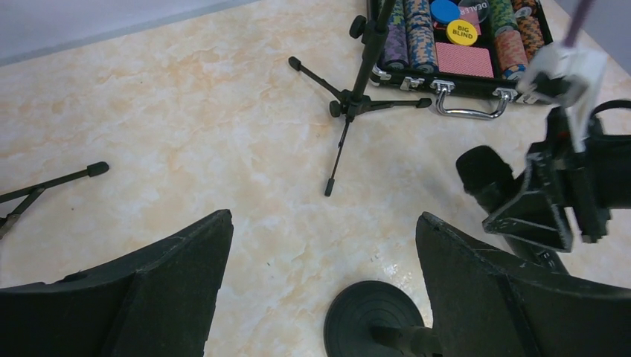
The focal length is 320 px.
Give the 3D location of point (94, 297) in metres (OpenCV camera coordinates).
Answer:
(-0.044, 0.023, 0.062)

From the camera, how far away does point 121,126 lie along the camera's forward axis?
40.7 cm

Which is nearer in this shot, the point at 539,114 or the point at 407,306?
the point at 407,306

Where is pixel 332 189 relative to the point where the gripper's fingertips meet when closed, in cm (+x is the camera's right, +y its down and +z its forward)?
(1.4, -0.6, 24.8)

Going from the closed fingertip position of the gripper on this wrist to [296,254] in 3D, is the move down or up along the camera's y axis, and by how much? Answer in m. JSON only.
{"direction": "down", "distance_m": 0.069}

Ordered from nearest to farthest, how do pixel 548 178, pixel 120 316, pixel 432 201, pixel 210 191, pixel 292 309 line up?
pixel 120 316
pixel 548 178
pixel 292 309
pixel 210 191
pixel 432 201

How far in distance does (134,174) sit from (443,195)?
389mm

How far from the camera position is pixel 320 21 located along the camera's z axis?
20.35 inches

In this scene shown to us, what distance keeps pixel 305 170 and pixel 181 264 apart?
31.7cm

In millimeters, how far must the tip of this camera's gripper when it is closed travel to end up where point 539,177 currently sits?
207

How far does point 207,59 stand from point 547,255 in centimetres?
48.7

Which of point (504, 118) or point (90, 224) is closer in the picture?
point (90, 224)

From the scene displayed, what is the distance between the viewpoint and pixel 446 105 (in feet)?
1.567

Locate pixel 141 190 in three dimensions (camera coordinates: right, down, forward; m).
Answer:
(-0.212, 0.014, 0.379)

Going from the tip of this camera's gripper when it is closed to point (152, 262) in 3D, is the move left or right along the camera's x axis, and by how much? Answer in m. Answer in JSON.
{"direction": "left", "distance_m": 0.046}

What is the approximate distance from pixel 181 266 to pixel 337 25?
19.91 inches

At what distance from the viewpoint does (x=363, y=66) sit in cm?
34.9

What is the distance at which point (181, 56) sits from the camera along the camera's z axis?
459 mm

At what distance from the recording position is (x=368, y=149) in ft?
1.430

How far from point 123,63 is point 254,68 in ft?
0.595

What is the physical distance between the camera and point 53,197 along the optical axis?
0.363 meters

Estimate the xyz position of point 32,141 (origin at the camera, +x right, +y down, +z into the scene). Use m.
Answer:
(-0.351, -0.045, 0.387)

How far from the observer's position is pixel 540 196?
268mm

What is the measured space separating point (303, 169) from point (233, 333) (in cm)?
20.2

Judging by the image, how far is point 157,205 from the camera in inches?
14.73

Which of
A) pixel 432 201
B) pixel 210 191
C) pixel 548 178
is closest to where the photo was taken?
pixel 548 178
